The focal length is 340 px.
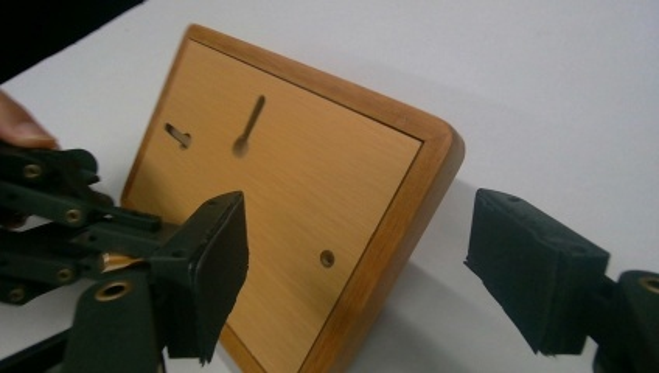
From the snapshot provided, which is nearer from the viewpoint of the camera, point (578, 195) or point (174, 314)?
point (174, 314)

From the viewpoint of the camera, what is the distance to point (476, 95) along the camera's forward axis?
0.22m

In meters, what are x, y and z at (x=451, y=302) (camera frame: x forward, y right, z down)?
(0.151, 0.055, 0.052)

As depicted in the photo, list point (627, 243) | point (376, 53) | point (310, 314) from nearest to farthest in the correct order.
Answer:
point (310, 314)
point (627, 243)
point (376, 53)

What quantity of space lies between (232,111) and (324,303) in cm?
10.0

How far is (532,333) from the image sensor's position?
2.84 inches

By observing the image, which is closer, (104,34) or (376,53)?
(376,53)

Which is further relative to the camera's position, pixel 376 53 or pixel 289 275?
pixel 376 53

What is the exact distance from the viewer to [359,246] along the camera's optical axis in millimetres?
119

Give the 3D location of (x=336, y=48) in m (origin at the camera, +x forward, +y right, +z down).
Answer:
(0.287, 0.006, -0.117)

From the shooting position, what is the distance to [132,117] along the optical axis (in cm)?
29.5

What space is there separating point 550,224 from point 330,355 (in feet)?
0.28

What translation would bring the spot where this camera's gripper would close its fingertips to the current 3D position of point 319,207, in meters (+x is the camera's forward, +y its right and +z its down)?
(0.018, -0.013, 0.002)

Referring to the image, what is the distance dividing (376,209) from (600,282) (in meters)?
0.06

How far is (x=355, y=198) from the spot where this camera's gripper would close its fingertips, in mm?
10

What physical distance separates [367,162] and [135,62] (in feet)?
1.12

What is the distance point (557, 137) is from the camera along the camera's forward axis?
18.8 centimetres

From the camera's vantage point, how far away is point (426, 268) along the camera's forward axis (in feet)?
0.53

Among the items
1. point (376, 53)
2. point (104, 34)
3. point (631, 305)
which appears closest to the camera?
point (631, 305)

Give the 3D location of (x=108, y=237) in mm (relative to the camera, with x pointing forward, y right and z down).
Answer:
(140, -92, 21)

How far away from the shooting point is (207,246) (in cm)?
7.0

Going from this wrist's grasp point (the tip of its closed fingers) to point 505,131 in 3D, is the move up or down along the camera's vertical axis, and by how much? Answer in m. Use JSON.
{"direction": "up", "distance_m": 0.039}

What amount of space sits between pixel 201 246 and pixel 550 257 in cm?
7.0

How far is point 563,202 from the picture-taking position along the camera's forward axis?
0.543 feet

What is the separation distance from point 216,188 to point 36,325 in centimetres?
14.0

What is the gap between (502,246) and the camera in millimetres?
83

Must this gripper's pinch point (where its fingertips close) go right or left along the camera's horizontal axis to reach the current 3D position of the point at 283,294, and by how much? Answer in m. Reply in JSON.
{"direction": "left", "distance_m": 0.027}
